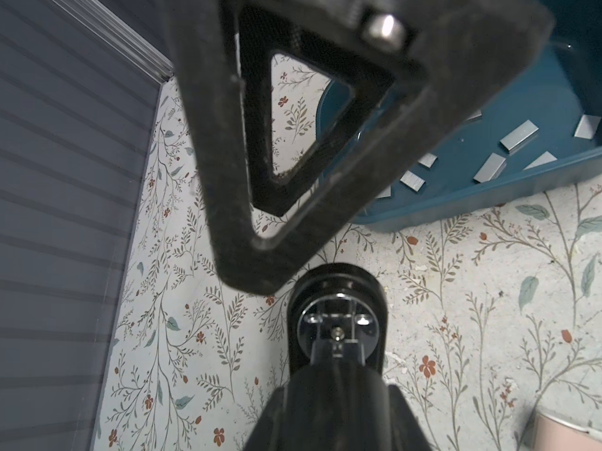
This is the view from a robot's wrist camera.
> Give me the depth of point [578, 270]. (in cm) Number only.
20.7
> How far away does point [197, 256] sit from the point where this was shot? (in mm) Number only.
461
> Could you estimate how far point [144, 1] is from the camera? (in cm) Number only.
63.8
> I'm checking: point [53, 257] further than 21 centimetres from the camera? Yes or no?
Yes
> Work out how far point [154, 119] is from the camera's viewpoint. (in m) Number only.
0.693
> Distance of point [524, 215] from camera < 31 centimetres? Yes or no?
Yes
